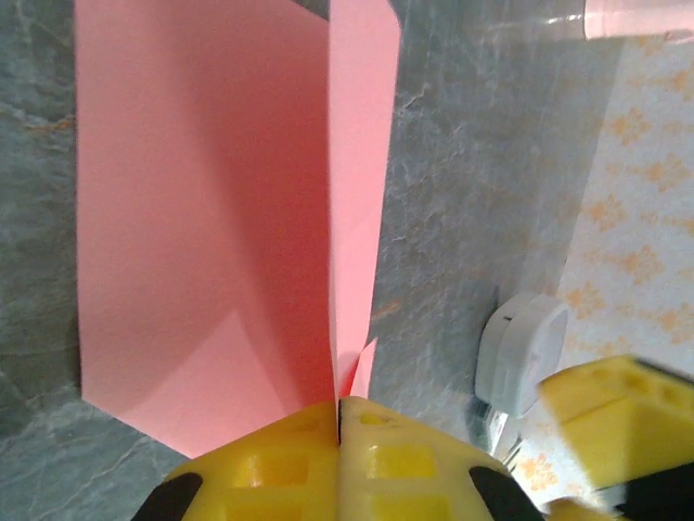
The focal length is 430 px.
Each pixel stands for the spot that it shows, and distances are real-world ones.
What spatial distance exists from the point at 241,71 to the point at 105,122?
35 mm

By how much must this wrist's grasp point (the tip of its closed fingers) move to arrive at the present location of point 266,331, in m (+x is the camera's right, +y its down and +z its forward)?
(-0.024, -0.013, 0.037)

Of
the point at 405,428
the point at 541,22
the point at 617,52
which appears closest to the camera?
the point at 405,428

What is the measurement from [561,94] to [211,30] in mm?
377

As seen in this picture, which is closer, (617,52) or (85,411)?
(85,411)

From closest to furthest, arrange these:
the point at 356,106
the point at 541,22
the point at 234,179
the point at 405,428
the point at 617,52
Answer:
the point at 405,428 < the point at 234,179 < the point at 356,106 < the point at 541,22 < the point at 617,52

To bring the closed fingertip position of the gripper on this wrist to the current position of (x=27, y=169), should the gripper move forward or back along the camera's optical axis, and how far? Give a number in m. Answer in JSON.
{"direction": "back", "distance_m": 0.020}

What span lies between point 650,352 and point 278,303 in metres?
0.686

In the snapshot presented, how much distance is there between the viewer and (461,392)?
1.084 ft

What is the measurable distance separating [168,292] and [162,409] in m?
0.031

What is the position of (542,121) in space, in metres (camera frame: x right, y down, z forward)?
(0.165, -0.115, 0.347)

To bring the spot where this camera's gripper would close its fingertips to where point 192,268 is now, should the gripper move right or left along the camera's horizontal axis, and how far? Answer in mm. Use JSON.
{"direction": "left", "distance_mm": 38}

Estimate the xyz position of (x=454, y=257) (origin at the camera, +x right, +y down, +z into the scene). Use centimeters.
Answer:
(6.7, -0.2, 25.3)

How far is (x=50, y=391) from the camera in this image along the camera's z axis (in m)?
0.085

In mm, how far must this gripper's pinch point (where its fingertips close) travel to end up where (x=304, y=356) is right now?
56

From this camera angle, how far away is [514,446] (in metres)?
0.649

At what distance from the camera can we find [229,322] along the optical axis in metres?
0.118

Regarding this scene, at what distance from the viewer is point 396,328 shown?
0.208 m

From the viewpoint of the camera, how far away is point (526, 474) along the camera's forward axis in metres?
0.688

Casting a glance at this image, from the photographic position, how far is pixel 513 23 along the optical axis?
0.802 ft

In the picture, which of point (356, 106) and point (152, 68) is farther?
point (356, 106)

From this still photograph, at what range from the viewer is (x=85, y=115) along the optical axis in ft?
0.257

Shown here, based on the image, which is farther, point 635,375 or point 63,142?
point 635,375

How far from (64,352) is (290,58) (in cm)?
8.8

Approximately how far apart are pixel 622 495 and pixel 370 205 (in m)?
0.154

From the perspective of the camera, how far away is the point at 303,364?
14.8 cm

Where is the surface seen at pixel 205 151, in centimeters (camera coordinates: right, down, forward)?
(-3.2, -2.6, 9.9)
